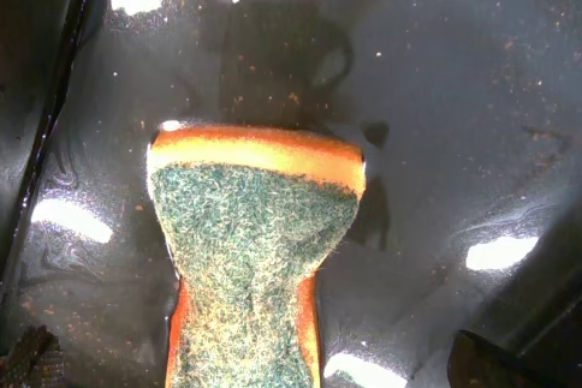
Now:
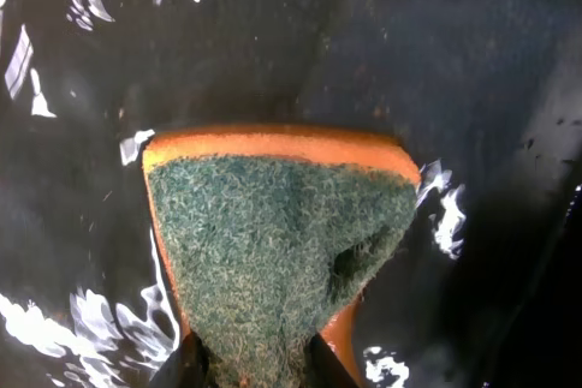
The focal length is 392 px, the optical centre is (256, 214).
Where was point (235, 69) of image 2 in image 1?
[388, 113]
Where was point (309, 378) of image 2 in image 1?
on the gripper
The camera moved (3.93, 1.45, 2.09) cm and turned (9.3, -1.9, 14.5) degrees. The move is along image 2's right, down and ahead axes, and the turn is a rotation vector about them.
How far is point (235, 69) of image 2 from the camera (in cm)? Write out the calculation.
Same point in image 1: (388, 113)
Lens distortion: small
Corrected for the turn = (388, 113) rotated by (-9.3, 1.9, -14.5) degrees = (377, 147)
Shift in x = 377 - 235 = 142 px
Pixels from centre = 377 - 256 = 121 px
Depth = (focal length × move right - pixels from centre × move ahead) / shift = (392 × 3.93 - 121 × 2.09) / 142 = (1540.56 - 252.89) / 142 = 1287.67 / 142 = 9.1 cm
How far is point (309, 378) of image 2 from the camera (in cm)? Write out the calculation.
Same point in image 1: it moves with the camera, so can't triangulate
Depth by eye ≈ 7.6 cm
